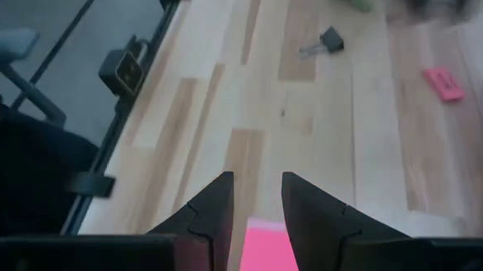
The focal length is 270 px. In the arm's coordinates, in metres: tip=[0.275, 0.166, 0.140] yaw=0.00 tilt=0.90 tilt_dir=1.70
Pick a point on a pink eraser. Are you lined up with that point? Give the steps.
Pink eraser: at (438, 75)
Spot straight below the gripper: (273, 242)
Offset right in the image ≈ 0.197 m
Offset up in the image ≈ 0.170 m
Image right, in the arm's axes = (cos(yaw), sin(yaw)) = (cos(0.00), sin(0.00)) = (1.000, 0.000)
Image up, in the arm's axes = (-sin(yaw), cos(yaw)) = (0.000, 1.000)
Move = offset right × image right + offset up × image up = 0.197 × (1.000, 0.000) + 0.170 × (0.000, 1.000) = (0.197, 0.170) m
Goal = tip + move = (0.275, 0.166) + (0.197, 0.170) = (0.472, 0.336) m
Distance to move = √(0.197² + 0.170²) = 0.260 m
Lined up (within 0.02 m)? 0.260 ≥ 0.02, so no
